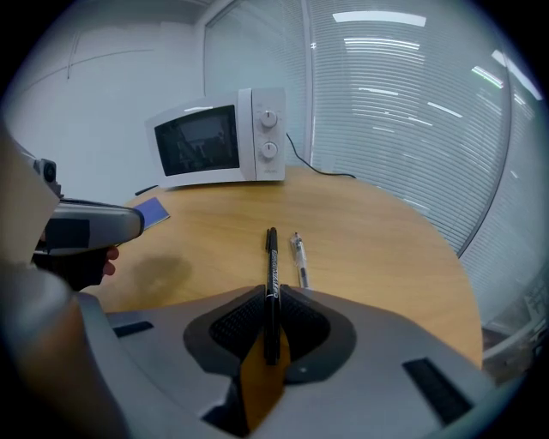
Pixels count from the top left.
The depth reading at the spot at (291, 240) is 169 millimeters.
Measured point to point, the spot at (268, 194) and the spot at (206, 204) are 151 millimeters apart.
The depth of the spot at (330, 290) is 110 millimeters.
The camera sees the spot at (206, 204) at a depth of 274 millimeters.
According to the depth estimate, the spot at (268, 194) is 314 millimeters from the camera.
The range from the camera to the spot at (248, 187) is 363 millimeters.
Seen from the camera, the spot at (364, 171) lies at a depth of 555 millimeters.
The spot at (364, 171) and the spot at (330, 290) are 688 millimeters apart.
